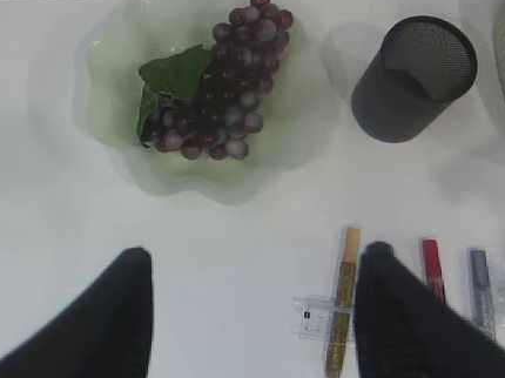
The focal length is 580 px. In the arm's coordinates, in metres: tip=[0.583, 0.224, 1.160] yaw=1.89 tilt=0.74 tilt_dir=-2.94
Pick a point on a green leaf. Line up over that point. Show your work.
Green leaf: pixel (175, 74)
Spot straight below the gripper: (195, 338)
Error right in the picture ≈ -0.030 m
Error up in the picture ≈ 0.219 m
Picture right, in the arm's axes = (cos(yaw), sin(yaw)) = (cos(1.89), sin(1.89)) = (-0.314, 0.949)
Picture up, in the arm's axes = (-sin(yaw), cos(yaw)) = (-0.949, -0.314)
Move = error right * picture right + error up * picture up = -0.030 * (-0.314, 0.949) + 0.219 * (-0.949, -0.314) = (-0.198, -0.097) m
Target = tip + move = (0.583, 0.224) + (-0.198, -0.097) = (0.385, 0.127) m
Length of the move = sqrt((-0.198)^2 + (-0.097)^2) = 0.220 m
Lined up before the move (within 0.02 m)? 0.220 >= 0.02, so no
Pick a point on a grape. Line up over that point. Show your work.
Grape: pixel (258, 0)
Spot straight below the gripper: (195, 338)
Error right in the picture ≈ 0.040 m
Error up in the picture ≈ 0.281 m
Picture right, in the arm's axes = (cos(yaw), sin(yaw)) = (cos(1.89), sin(1.89)) = (-0.314, 0.949)
Picture up, in the arm's axes = (-sin(yaw), cos(yaw)) = (-0.949, -0.314)
Move = error right * picture right + error up * picture up = 0.040 * (-0.314, 0.949) + 0.281 * (-0.949, -0.314) = (-0.279, -0.050) m
Target = tip + move = (0.583, 0.224) + (-0.279, -0.050) = (0.304, 0.174) m
Length of the move = sqrt((-0.279)^2 + (-0.050)^2) = 0.283 m
Lined up before the move (within 0.02 m)? 0.283 >= 0.02, so no
